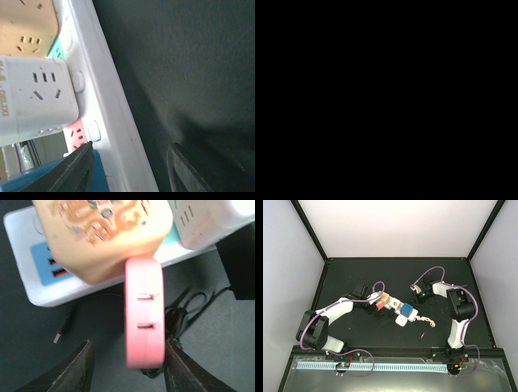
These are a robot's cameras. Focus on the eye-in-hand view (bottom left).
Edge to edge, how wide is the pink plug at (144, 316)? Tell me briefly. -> Probably around 18 millimetres.
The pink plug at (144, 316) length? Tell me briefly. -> Around 54 millimetres long.
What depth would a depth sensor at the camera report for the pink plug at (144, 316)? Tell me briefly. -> 72 millimetres, roughly.
